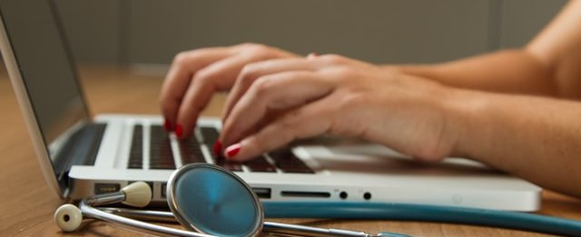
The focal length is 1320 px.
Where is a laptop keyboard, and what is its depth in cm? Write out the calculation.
Location: (196, 153)
Endpoints: (131, 146), (312, 170)
Size in pixels = sqrt((312 - 131)**2 + (170 - 146)**2) = 183 px
Physical size ~ 10.3 cm
Depth = focal length * physical size / size in pixels = 1320 * 10.3 / 183 = 74.3 cm
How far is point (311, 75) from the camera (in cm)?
73.2
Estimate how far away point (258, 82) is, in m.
0.729
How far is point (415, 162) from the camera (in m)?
0.755
